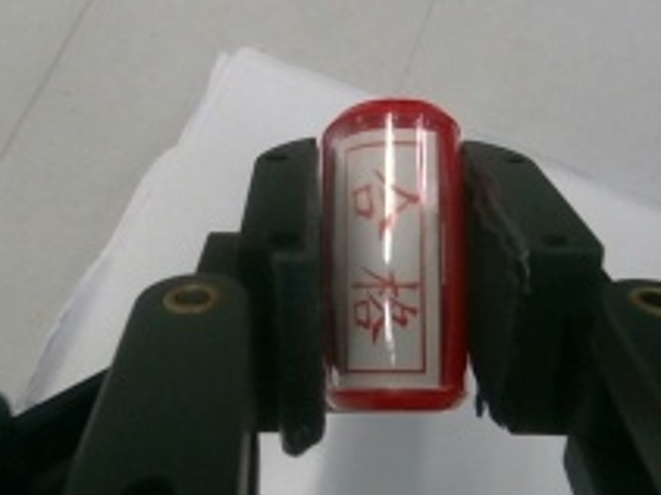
Compute the depth of point column 537, row 487 in camera coordinates. Answer: about 16.0 cm
Find the distance between the red stamp @ column 393, row 264 and the camera. Answer: about 10.3 cm
I'd like to know the distance between point column 537, row 487 and the red stamp @ column 393, row 264. Answer: about 8.8 cm
